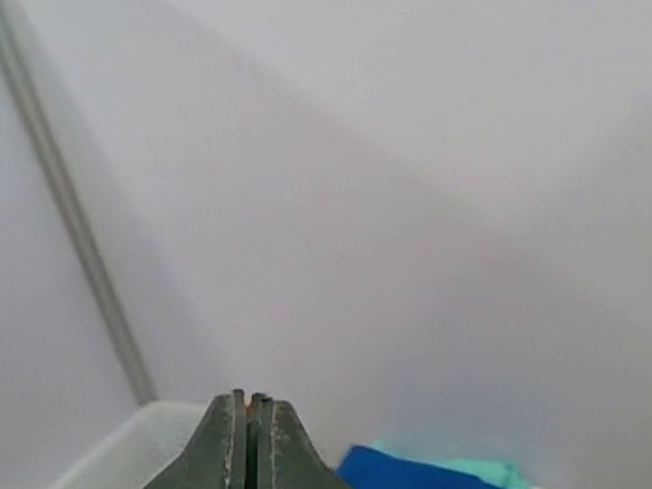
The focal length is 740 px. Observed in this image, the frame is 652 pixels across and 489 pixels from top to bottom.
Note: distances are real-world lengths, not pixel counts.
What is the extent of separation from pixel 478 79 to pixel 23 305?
26.64 inches

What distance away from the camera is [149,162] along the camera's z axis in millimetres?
977

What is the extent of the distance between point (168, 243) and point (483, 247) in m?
0.450

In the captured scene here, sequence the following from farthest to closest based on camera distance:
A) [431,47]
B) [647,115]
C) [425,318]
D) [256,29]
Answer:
[425,318] > [256,29] > [431,47] > [647,115]

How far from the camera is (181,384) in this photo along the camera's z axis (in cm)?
117.2

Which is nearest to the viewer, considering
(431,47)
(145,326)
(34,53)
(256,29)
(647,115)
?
(647,115)

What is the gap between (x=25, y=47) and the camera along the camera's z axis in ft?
3.222

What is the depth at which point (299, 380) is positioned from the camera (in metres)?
1.035

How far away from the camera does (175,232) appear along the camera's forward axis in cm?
101.4

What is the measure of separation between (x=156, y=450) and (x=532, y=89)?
2.648 ft

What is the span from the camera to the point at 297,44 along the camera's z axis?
2.638ft

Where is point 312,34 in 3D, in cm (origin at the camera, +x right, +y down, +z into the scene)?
(-1.6, -21.5, 79.0)

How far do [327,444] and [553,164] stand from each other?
54.6 centimetres

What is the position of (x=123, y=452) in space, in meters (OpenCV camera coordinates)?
(-0.320, 0.326, 1.112)

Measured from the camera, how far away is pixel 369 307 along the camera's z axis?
91.7 cm

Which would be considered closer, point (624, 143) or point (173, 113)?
point (624, 143)

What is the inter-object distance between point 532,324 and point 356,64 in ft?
1.105

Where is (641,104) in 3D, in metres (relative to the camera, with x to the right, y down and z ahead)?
(0.272, -0.119, 0.675)

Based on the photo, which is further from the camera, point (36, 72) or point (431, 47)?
point (36, 72)

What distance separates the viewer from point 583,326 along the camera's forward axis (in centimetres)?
79.3

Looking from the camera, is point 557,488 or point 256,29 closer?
point 256,29

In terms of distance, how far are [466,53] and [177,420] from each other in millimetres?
729

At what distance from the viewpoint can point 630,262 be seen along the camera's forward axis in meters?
0.740
